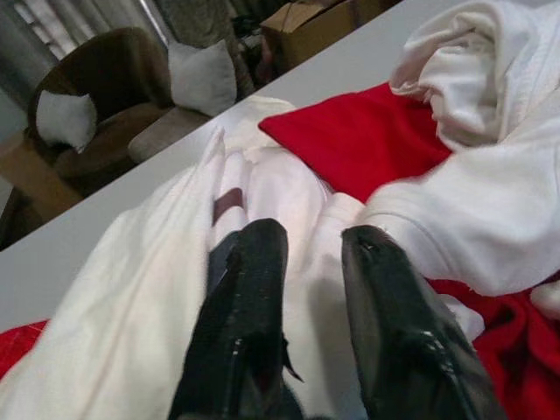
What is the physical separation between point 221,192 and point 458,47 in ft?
0.566

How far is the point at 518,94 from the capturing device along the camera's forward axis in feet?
0.579

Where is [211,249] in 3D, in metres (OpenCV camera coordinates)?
(-0.031, 0.016, 0.158)

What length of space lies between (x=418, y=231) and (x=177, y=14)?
4.260ft

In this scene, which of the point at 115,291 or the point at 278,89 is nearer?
the point at 115,291

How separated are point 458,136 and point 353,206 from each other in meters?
0.091

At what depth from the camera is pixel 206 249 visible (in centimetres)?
15.8

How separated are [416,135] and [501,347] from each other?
0.148 m

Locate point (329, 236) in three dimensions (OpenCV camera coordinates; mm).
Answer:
(20, 9, 148)

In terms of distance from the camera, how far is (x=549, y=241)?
11.0cm

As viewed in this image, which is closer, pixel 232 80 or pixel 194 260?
pixel 194 260

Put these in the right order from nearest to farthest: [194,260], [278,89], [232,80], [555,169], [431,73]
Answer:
[555,169], [194,260], [431,73], [278,89], [232,80]

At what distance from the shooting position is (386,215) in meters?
0.117

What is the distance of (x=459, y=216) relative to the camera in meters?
0.111

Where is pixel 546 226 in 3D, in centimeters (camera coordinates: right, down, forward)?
(8.1, 0.3, 10.7)

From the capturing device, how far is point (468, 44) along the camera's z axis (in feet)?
0.694

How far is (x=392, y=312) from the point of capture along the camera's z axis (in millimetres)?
64

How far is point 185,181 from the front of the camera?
0.204 meters

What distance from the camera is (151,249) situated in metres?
0.170

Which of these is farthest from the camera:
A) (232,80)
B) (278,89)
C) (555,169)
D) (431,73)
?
(232,80)

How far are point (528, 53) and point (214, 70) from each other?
38.50 inches

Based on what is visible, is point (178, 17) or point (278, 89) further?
point (178, 17)

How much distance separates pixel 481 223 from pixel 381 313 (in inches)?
2.54
